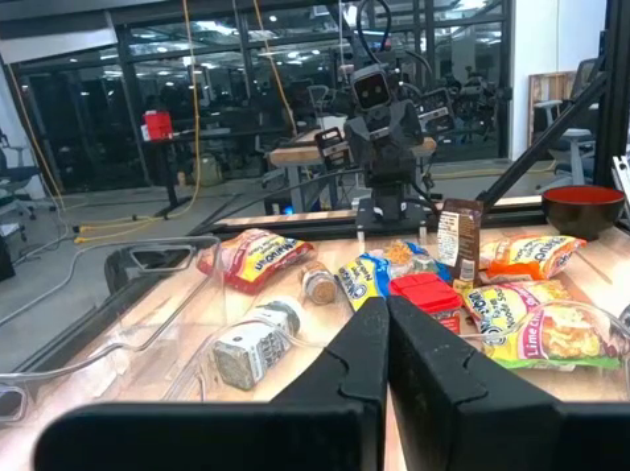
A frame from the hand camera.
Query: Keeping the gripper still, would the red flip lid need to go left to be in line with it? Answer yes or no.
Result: Yes
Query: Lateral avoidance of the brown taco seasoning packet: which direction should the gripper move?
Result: Left
